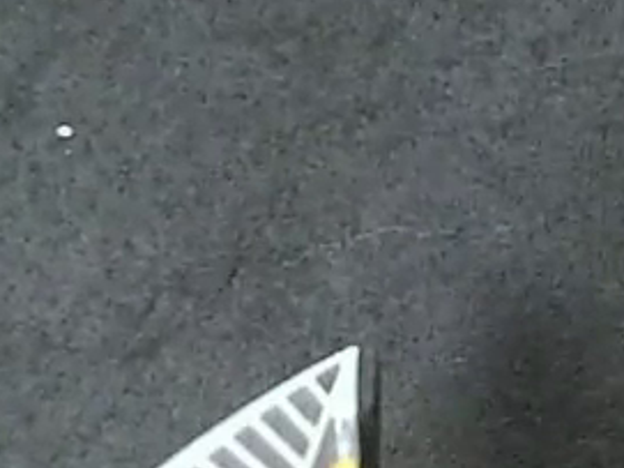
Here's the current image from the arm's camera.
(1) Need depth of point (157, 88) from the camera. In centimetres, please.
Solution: The depth is 16.3 cm.
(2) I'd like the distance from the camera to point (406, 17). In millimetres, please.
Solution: Maybe 160 mm.
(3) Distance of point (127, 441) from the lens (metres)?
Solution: Its depth is about 0.163 m.
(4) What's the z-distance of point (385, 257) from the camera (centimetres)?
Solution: Somewhere near 16.0 cm.
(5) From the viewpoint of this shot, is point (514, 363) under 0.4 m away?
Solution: Yes
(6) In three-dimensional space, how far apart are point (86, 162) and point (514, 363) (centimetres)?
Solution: I get 7.2 cm.
